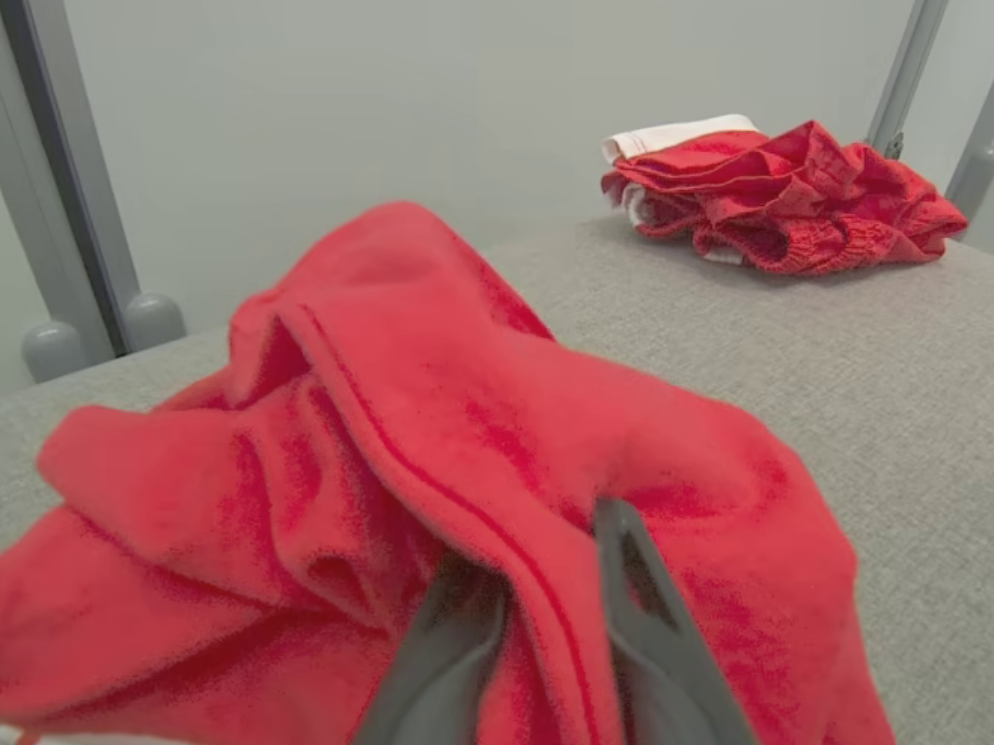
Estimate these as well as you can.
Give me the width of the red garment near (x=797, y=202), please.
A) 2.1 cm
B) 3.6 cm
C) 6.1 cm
C
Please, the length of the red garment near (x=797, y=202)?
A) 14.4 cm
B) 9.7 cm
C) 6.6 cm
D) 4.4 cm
A
